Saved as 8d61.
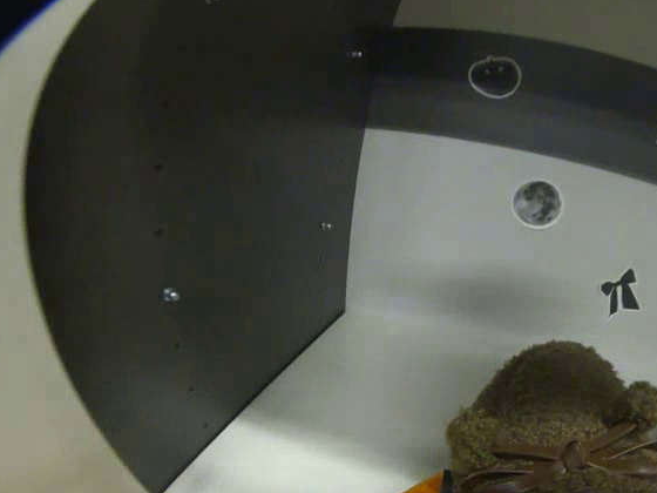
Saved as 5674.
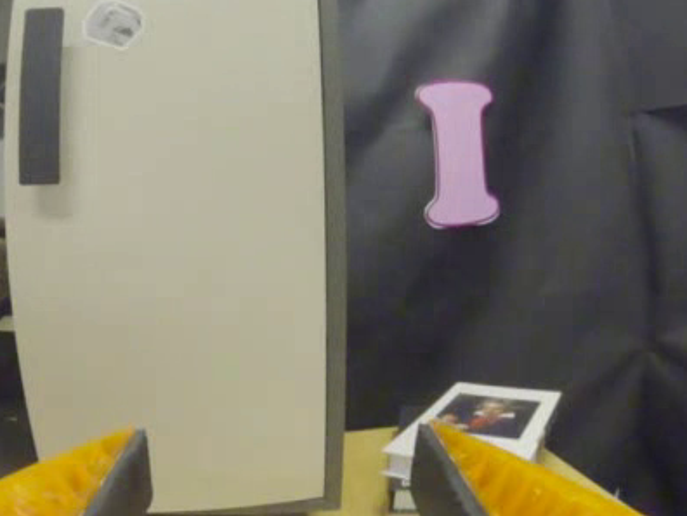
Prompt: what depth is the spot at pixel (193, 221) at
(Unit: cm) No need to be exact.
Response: 41

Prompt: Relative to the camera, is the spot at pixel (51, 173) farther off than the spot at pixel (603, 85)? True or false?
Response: false

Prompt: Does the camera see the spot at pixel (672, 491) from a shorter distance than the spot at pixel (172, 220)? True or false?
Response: false

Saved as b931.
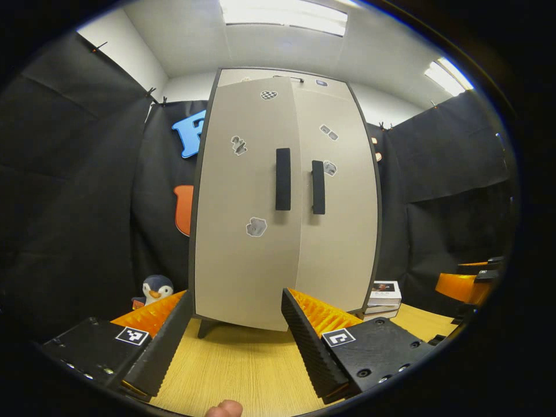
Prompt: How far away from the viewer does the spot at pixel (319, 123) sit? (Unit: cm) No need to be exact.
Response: 44

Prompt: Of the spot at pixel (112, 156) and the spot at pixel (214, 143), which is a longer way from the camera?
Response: spot at pixel (112, 156)

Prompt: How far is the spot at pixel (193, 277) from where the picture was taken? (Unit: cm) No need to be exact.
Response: 38

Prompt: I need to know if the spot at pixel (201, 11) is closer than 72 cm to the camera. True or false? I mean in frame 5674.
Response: true

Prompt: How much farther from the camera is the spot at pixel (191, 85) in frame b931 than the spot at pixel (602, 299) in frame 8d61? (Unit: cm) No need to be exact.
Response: 115

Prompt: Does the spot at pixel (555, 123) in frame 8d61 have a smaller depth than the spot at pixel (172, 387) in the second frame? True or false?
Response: true

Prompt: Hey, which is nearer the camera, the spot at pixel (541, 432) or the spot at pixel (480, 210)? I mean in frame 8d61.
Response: spot at pixel (541, 432)

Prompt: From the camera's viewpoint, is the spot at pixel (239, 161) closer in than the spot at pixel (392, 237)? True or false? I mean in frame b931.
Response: true

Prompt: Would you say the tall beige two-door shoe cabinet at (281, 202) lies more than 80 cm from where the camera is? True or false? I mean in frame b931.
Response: false

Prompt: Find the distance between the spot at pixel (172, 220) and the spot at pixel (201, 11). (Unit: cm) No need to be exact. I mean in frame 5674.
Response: 19

